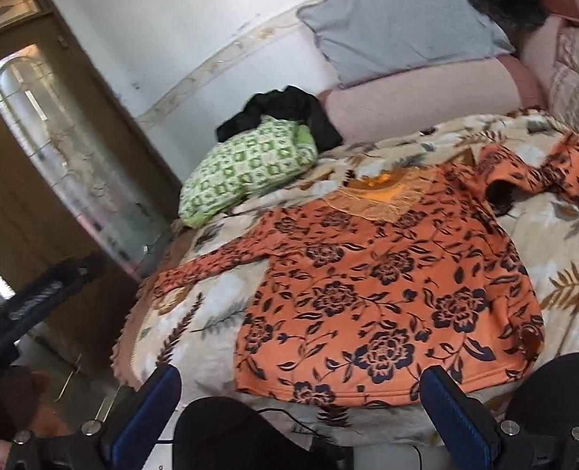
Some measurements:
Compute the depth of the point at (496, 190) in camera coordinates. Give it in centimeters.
45.9
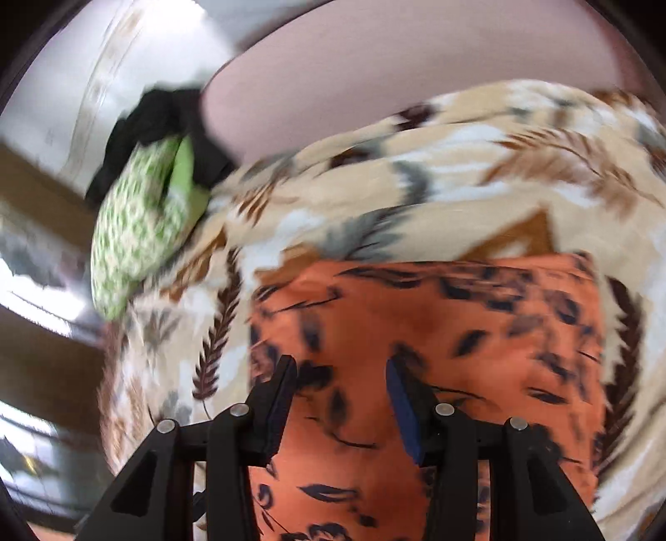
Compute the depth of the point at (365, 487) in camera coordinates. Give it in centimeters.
10.7
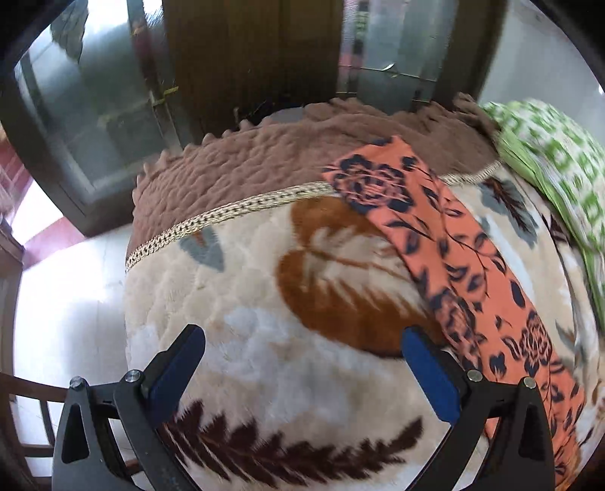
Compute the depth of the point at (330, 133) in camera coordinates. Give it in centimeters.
21.0
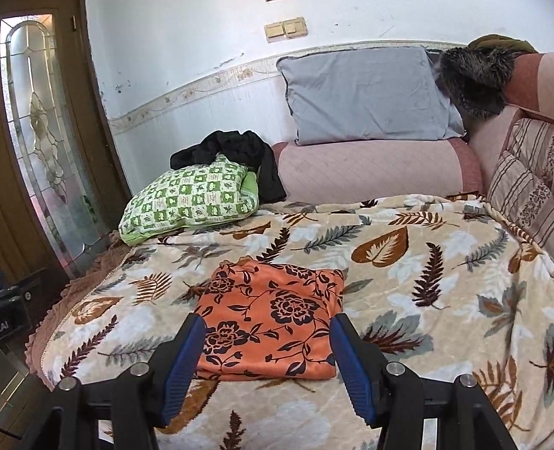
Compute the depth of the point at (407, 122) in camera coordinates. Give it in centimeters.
79.6
